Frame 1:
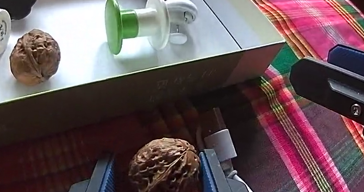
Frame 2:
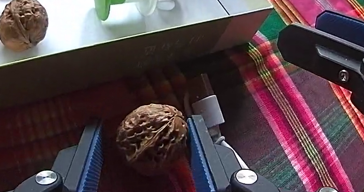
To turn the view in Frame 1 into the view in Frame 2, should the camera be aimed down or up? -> Down.
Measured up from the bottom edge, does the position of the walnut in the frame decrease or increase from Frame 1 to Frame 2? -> Increase.
